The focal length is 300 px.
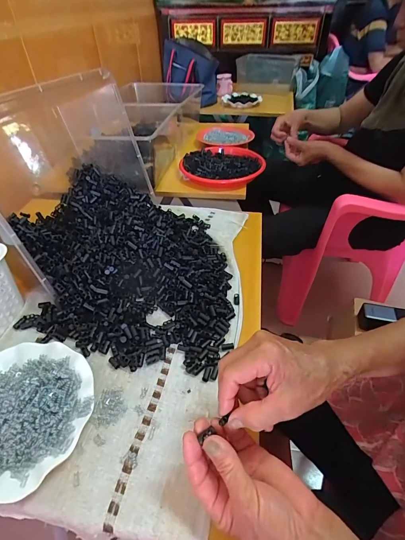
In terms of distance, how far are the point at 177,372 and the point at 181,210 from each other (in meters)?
0.409

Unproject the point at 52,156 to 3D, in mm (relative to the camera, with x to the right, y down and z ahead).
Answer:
(-392, -296, 787)

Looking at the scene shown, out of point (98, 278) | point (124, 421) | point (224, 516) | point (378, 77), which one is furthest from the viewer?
point (378, 77)

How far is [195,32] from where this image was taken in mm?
1724

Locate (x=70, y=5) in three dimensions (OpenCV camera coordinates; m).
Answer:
(-0.482, -0.964, 1.094)

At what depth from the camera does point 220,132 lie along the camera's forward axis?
41.08 inches

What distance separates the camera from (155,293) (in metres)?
0.509

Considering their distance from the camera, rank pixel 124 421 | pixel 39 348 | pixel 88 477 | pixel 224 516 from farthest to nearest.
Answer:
pixel 39 348, pixel 124 421, pixel 88 477, pixel 224 516

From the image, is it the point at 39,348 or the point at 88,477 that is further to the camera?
the point at 39,348

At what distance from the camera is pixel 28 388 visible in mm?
354

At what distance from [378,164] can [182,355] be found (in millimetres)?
706

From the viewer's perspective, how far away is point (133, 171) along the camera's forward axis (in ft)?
2.659

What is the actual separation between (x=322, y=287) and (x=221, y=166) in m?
0.507

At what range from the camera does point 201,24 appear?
5.405 ft

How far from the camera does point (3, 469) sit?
12.76 inches

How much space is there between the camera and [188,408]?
38.0cm

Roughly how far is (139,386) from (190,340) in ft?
0.308

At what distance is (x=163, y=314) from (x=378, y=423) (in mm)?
350

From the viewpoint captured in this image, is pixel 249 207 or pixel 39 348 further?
pixel 249 207

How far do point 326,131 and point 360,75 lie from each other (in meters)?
1.313

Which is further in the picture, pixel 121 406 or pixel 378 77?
pixel 378 77

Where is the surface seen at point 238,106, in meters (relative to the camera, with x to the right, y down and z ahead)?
(0.161, -0.737, 1.357)

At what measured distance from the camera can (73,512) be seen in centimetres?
30.5
